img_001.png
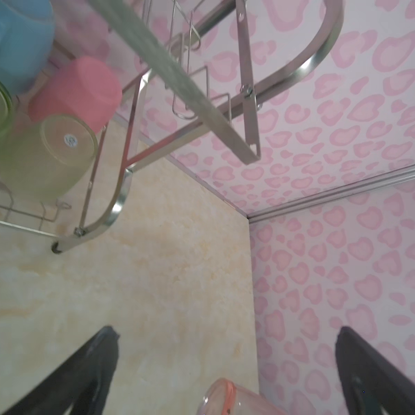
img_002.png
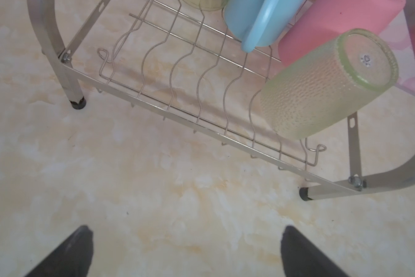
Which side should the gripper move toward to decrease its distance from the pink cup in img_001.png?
left

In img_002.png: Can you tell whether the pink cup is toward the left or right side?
right

